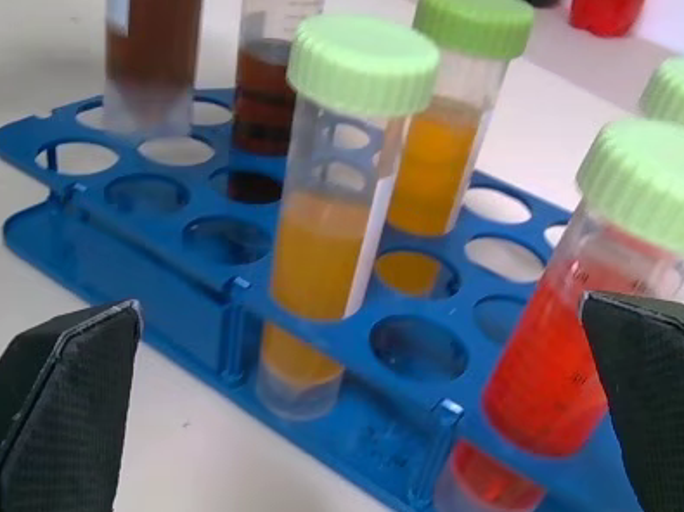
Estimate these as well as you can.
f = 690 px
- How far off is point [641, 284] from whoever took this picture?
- 0.140 m or so.
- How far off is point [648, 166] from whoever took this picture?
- 0.130 m or so.
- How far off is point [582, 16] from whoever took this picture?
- 0.684 m or so.
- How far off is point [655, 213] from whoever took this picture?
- 0.131 m or so.
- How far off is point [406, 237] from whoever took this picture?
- 0.242 m or so.
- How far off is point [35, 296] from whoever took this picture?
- 0.246 m or so.
